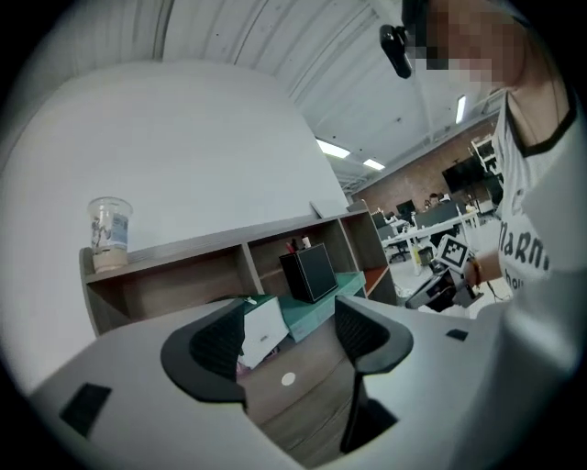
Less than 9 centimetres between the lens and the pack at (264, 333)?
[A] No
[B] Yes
A
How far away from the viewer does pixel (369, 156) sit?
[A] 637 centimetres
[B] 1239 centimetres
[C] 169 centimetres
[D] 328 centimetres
D
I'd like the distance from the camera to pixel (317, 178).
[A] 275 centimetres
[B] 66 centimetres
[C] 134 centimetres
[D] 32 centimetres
B
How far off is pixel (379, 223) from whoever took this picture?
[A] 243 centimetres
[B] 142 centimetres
A
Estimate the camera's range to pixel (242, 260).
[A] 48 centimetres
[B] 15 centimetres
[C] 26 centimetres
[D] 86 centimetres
C
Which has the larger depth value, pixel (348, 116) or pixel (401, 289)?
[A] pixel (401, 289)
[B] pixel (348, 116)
B
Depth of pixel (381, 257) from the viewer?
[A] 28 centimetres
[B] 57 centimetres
B
